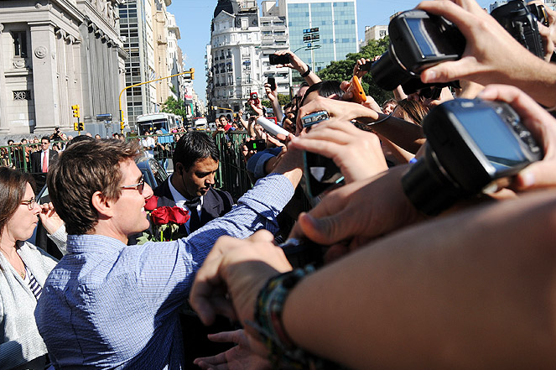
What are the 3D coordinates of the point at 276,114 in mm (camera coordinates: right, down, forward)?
(-18, -759, 5644)

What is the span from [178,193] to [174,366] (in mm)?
2545

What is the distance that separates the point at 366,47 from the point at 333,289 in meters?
69.7

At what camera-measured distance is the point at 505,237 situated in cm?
73

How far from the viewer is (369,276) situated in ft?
2.71

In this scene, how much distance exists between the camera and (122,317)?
2.17m

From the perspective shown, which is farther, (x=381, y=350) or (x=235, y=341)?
(x=235, y=341)

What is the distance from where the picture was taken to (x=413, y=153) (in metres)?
2.52

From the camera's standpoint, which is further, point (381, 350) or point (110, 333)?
point (110, 333)

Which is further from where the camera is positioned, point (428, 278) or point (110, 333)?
point (110, 333)

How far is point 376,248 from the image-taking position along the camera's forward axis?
0.85 meters

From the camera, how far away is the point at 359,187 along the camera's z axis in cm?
111

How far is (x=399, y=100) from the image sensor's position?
4460 mm

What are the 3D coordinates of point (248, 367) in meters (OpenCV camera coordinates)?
(-0.11, 0.70, 2.00)

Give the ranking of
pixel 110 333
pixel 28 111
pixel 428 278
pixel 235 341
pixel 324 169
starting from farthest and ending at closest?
pixel 28 111
pixel 110 333
pixel 235 341
pixel 324 169
pixel 428 278

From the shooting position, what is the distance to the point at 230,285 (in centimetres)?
107

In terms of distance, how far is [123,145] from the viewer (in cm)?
277

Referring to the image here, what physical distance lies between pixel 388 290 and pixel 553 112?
176cm

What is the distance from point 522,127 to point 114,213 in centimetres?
205

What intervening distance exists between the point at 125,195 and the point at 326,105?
1.21 m

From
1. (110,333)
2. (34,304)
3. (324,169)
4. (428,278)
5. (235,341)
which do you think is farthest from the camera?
(34,304)

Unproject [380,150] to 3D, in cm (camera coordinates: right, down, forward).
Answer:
(27, -9, 136)

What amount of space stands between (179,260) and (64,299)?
0.55 meters
